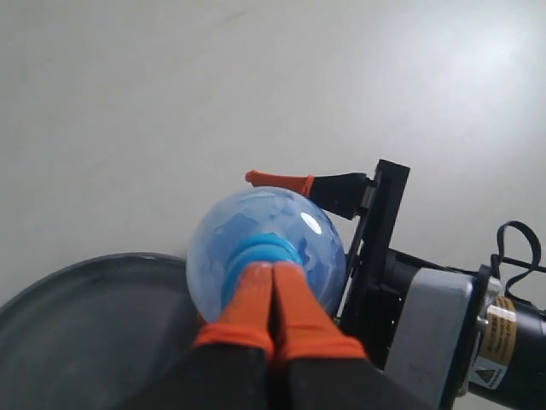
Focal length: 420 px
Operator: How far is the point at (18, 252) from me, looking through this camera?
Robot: The depth is 34.2 centimetres.
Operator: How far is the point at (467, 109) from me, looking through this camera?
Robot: The depth is 52.5 centimetres.
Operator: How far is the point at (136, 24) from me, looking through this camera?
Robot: The depth is 44.4 centimetres.
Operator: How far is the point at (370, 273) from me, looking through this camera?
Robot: The depth is 22.4 centimetres.
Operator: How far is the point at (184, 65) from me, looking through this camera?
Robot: The depth is 44.2 centimetres.
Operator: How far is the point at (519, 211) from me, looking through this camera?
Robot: The depth is 49.2 centimetres.
